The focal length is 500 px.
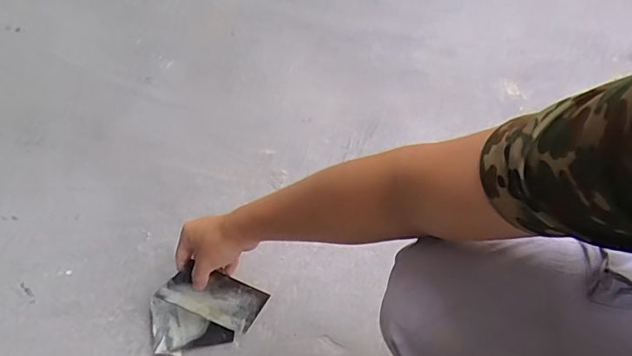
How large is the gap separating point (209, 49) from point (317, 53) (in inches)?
7.17

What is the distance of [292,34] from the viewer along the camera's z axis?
82.8 cm

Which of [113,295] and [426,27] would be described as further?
[426,27]

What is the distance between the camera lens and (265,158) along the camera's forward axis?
76.9 cm

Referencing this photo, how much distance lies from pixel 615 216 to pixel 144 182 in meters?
0.654

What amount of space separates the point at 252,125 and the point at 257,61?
116 millimetres

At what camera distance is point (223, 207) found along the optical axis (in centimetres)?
74.8

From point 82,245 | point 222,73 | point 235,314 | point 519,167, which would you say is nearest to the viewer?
point 519,167

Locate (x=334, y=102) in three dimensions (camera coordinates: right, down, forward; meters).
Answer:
(0.030, -0.121, 0.790)

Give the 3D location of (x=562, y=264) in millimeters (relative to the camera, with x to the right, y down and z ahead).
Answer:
(190, 67, 383)

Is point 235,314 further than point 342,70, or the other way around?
point 342,70

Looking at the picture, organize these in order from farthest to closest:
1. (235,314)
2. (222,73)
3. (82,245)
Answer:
(222,73), (82,245), (235,314)

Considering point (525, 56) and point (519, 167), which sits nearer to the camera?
point (519, 167)

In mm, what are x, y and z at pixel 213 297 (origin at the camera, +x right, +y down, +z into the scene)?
(-137, 159, 659)

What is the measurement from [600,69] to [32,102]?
3.050ft

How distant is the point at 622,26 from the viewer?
2.733 feet

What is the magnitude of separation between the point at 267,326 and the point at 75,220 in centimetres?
33.6

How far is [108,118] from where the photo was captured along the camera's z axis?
791mm

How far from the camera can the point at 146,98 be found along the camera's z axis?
807 mm

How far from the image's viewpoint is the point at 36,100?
797 millimetres

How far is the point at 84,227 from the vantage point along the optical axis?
752 millimetres

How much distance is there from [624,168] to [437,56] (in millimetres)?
619

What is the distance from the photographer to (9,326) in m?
0.707
